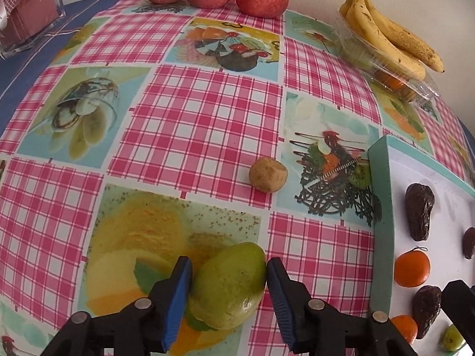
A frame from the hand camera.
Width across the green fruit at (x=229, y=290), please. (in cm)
4 centimetres

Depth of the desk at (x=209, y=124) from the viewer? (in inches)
7 inches

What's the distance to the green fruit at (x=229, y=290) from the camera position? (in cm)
10 centimetres

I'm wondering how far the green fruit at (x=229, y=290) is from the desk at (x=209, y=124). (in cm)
12 centimetres

